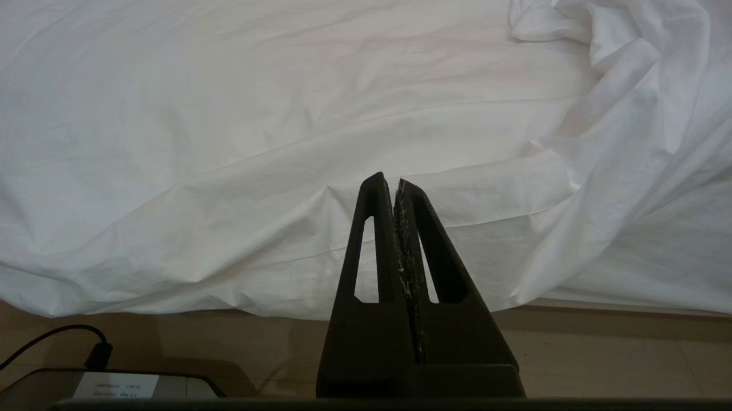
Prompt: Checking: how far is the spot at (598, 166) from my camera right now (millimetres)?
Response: Maybe 245 mm.

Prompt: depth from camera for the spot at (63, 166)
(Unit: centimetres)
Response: It's about 30.8 cm away.

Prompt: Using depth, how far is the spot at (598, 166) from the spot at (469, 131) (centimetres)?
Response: Around 9.3 cm.

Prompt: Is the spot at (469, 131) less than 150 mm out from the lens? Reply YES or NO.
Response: NO

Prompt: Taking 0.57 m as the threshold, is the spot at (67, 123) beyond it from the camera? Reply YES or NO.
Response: NO

